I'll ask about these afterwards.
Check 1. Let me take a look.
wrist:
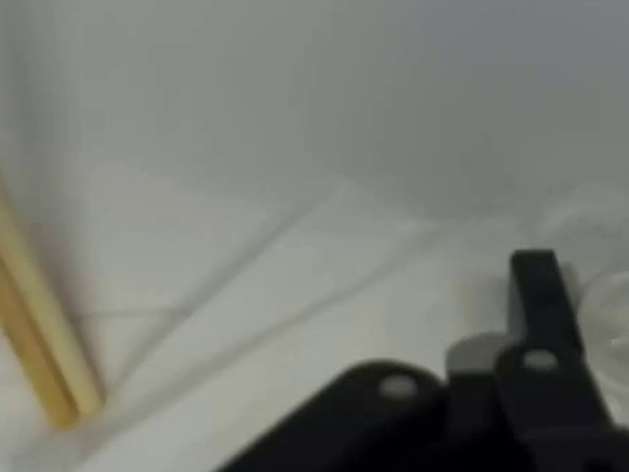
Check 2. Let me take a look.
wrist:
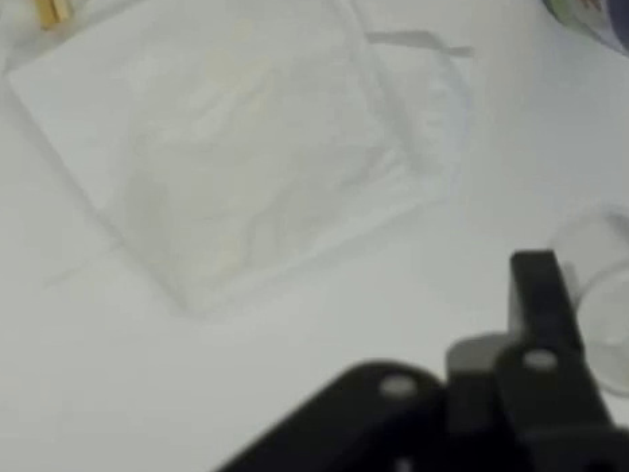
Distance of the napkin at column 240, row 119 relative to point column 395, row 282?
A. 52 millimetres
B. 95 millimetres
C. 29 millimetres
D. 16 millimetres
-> B. 95 millimetres
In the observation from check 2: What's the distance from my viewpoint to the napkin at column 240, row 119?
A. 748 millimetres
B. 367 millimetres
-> B. 367 millimetres
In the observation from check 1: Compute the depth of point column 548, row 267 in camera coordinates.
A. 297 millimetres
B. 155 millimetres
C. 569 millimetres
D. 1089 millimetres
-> B. 155 millimetres
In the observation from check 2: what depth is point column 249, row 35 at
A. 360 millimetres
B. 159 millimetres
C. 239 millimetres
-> A. 360 millimetres
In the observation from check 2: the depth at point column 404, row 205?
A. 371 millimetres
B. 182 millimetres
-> A. 371 millimetres
